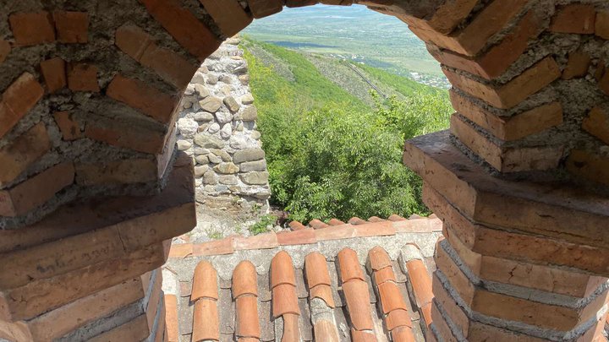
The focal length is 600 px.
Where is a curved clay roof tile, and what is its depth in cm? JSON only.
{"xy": [359, 304], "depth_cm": 396.7}
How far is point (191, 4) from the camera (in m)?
2.718
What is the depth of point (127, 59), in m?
2.741
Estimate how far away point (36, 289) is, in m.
2.743
